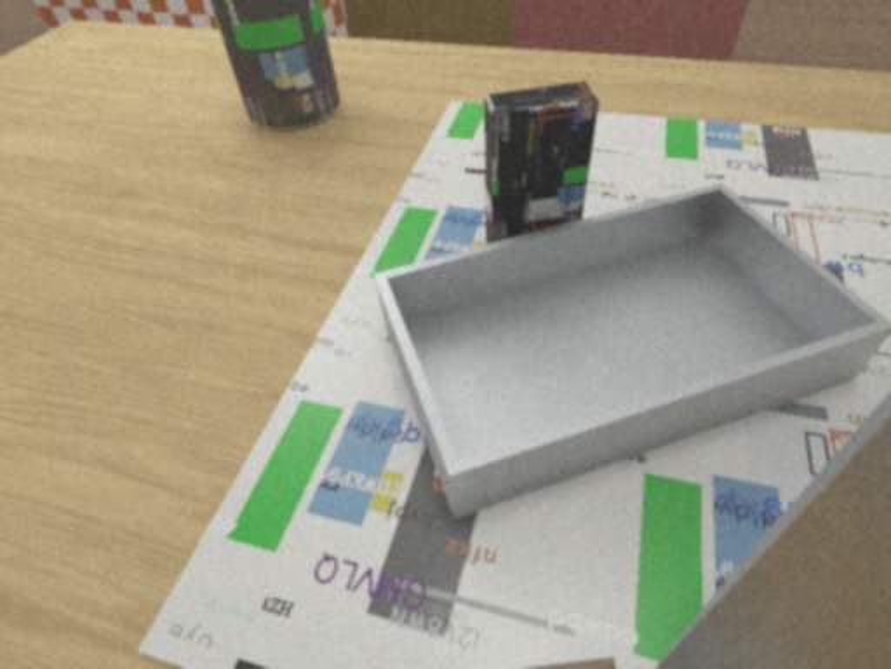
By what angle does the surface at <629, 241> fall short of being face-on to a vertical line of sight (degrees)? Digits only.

90

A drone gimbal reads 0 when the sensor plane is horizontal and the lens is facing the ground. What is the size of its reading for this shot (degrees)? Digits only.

42

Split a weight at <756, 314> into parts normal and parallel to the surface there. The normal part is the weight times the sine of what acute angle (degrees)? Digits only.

90

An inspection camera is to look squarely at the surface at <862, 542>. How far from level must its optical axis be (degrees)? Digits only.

0

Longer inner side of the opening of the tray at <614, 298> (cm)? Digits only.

18

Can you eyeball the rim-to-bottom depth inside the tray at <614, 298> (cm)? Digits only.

3

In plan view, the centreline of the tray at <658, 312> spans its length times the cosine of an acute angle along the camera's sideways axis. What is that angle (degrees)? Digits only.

18

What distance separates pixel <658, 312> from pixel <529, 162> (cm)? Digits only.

10

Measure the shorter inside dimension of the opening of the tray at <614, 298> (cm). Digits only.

10

